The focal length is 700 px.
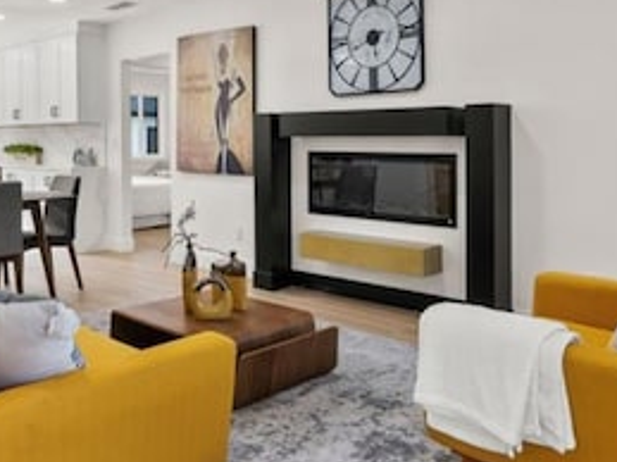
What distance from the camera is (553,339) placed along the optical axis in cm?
205

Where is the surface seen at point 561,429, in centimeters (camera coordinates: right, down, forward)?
(68, 52, 202)

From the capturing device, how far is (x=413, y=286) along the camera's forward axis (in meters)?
4.84

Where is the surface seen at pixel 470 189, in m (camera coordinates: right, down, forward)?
(0.96, -0.27, 4.23)

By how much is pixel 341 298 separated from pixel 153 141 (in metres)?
5.70

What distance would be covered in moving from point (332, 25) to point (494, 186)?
1749 millimetres

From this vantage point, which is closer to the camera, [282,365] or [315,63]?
[282,365]

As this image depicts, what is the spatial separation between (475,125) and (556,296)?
145 centimetres

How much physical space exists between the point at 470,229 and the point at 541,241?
16.0 inches

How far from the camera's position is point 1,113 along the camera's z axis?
809 cm

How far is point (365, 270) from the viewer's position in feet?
16.8

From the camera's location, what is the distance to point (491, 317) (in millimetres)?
2178

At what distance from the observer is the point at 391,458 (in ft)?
9.11

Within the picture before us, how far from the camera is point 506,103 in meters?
4.22

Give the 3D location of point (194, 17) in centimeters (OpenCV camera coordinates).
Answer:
(-103, -192, 599)

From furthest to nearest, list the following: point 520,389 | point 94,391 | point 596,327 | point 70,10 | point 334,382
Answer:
point 70,10
point 334,382
point 596,327
point 520,389
point 94,391

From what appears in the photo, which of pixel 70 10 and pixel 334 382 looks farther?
pixel 70 10

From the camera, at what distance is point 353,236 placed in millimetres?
5032

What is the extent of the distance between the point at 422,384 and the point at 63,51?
6.08 metres

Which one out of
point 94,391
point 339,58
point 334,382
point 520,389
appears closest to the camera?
point 94,391

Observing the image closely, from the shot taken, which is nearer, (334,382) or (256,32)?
(334,382)

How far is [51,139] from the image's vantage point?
26.4 ft

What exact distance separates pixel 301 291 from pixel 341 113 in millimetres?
1430
